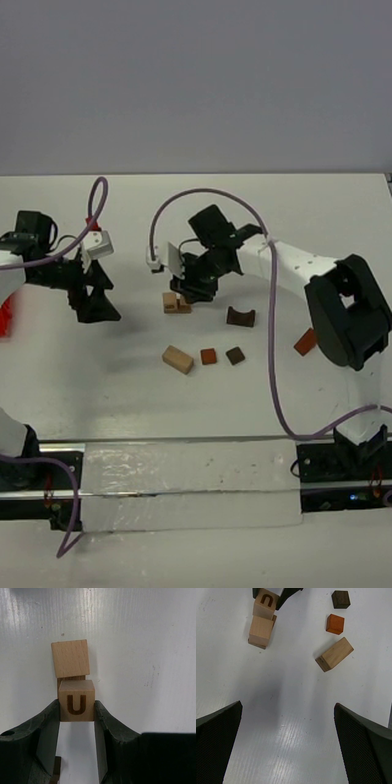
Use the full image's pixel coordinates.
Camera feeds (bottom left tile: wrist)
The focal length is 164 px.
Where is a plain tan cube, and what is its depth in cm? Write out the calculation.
Pixel: (69, 658)
Endpoints: (68, 640), (72, 676)
Size in pixels = √((72 − 68)² + (676 − 640)²) = 36 px
Actual size ≈ 3.0 cm
Distance from the camera = focal length × actual size ÷ size in pixels = 164 × 3.0 ÷ 36 = 13.7 cm
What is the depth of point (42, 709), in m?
0.191
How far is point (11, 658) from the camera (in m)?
0.174
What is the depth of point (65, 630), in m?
0.172
